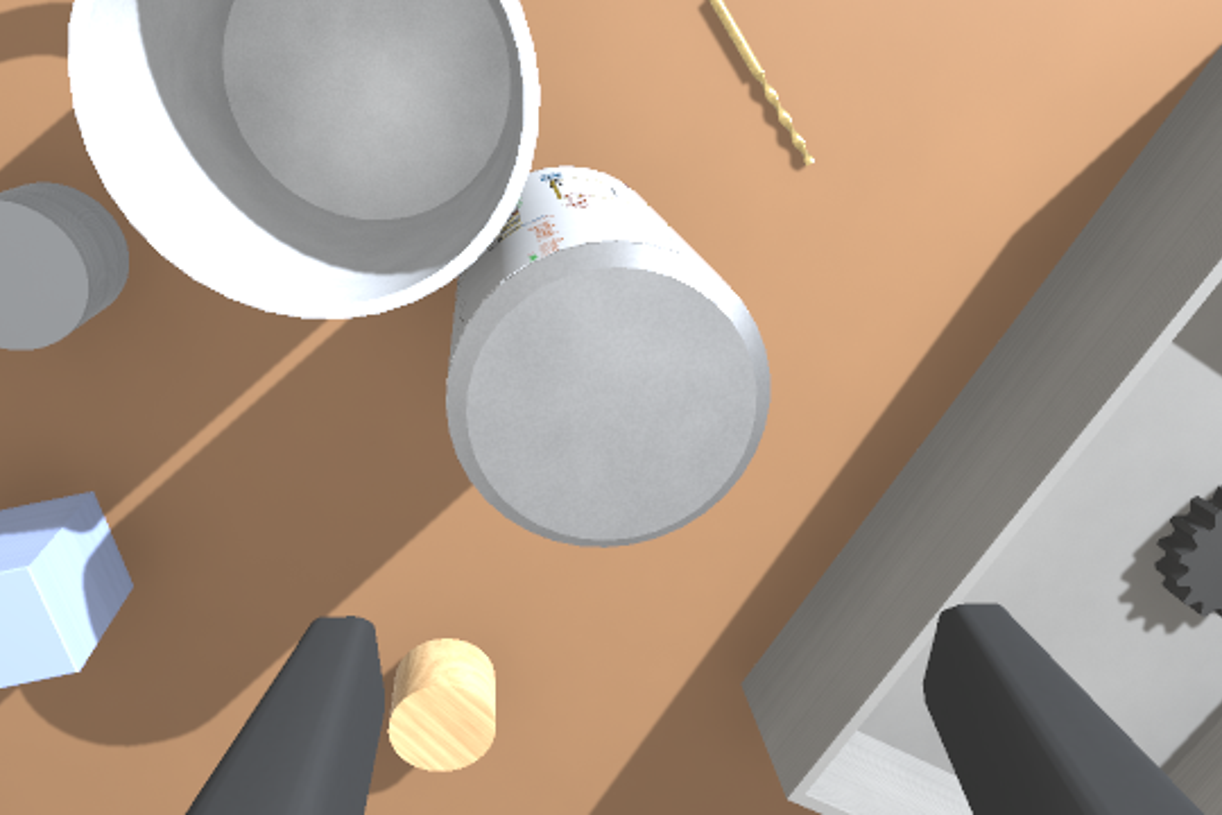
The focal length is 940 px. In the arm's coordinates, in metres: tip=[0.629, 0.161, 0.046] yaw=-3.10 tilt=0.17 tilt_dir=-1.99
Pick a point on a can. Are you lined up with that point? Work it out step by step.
Can: pixel (600, 370)
Spot straight below the gripper: (581, 386)
Gap right in the image ≈ 0.004 m
Gap up in the image ≈ 0.004 m
Image right, in the arm's axes = (cos(yaw), sin(yaw)) = (cos(-3.10), sin(-3.10)) = (-0.999, -0.042)
Image up, in the arm's axes = (-sin(yaw), cos(yaw)) = (0.042, -0.999)
Move = gap right × image right + gap up × image up = 0.004 × (-0.999, -0.042) + 0.004 × (0.042, -0.999) = (-0.004, -0.004) m
New position = tip + move = (0.629, 0.161) + (-0.004, -0.004) = (0.625, 0.157) m
Distance to move = √((-0.004)² + (-0.004)²) = 0.006 m
Lined up (within 0.02 m)? 0.006 < 0.02, so yes
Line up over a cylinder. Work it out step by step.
Cylinder: pixel (26, 266)
Spot straight below the gripper: (581, 386)
Gap right in the image ≈ -0.140 m
Gap up in the image ≈ 0.008 m
Image right, in the arm's axes = (cos(yaw), sin(yaw)) = (cos(-3.10), sin(-3.10)) = (-0.999, -0.042)
Image up, in the arm's axes = (-sin(yaw), cos(yaw)) = (0.042, -0.999)
Move = gap right × image right + gap up × image up = -0.140 × (-0.999, -0.042) + 0.008 × (0.042, -0.999) = (0.140, -0.002) m
New position = tip + move = (0.629, 0.161) + (0.140, -0.002) = (0.769, 0.159) m
Distance to move = √(0.140² + (-0.002)²) = 0.140 m
Lined up already (within 0.02 m)? 0.140 ≥ 0.02, so no
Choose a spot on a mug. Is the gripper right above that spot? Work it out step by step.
Mug: pixel (311, 139)
Spot straight below the gripper: (581, 386)
Gap right in the image ≈ -0.067 m
Gap up in the image ≈ 0.037 m
Image right, in the arm's axes = (cos(yaw), sin(yaw)) = (cos(-3.10), sin(-3.10)) = (-0.999, -0.042)
Image up, in the arm's axes = (-sin(yaw), cos(yaw)) = (0.042, -0.999)
Move = gap right × image right + gap up × image up = -0.067 × (-0.999, -0.042) + 0.037 × (0.042, -0.999) = (0.068, -0.034) m
New position = tip + move = (0.629, 0.161) + (0.068, -0.034) = (0.697, 0.127) m
Distance to move = √(0.068² + (-0.034)²) = 0.076 m
Lined up (within 0.02 m)? 0.076 ≥ 0.02, so no
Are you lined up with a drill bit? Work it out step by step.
Drill bit: pixel (759, 73)
Spot straight below the gripper: (581, 386)
Gap right in the image ≈ 0.066 m
Gap up in the image ≈ 0.053 m
Image right, in the arm's axes = (cos(yaw), sin(yaw)) = (cos(-3.10), sin(-3.10)) = (-0.999, -0.042)
Image up, in the arm's axes = (-sin(yaw), cos(yaw)) = (0.042, -0.999)
Move = gap right × image right + gap up × image up = 0.066 × (-0.999, -0.042) + 0.053 × (0.042, -0.999) = (-0.064, -0.056) m
New position = tip + move = (0.629, 0.161) + (-0.064, -0.056) = (0.565, 0.105) m
Distance to move = √((-0.064)² + (-0.056)²) = 0.085 m
Lined up (within 0.02 m)? 0.085 ≥ 0.02, so no
